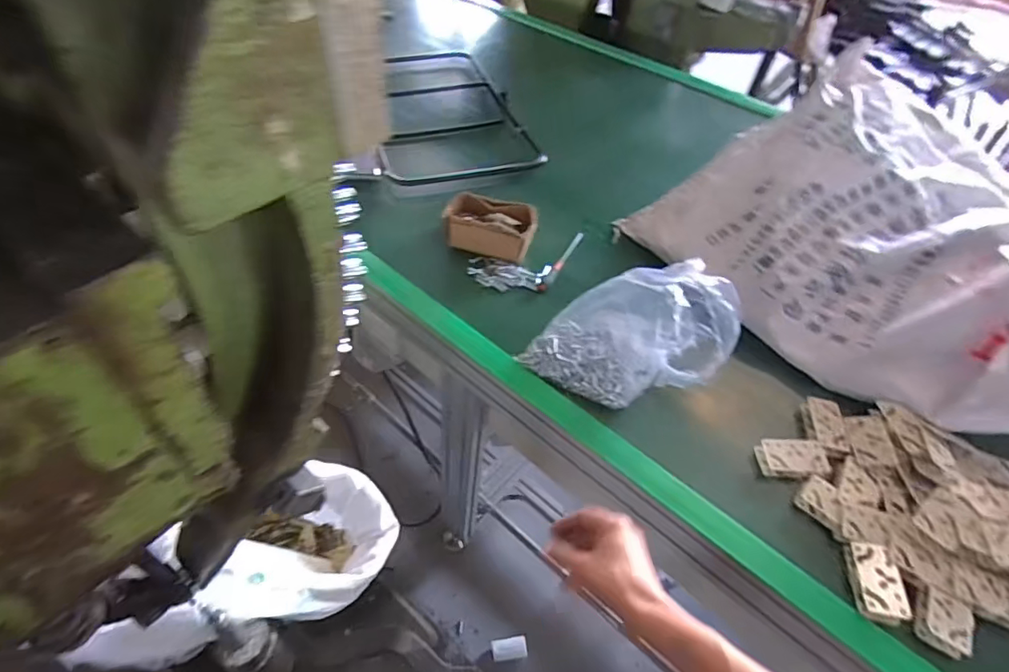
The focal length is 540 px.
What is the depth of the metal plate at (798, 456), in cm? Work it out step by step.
Edge pixels: (755, 450), (826, 451)
Real span ≈ 9.1 cm
Span in pixels = sqrt((826 - 755)^2 + (451 - 450)^2) = 71 px
Distance from the camera = focal length * real span / span in pixels = 540 * 9.1 / 71 = 69.2 cm
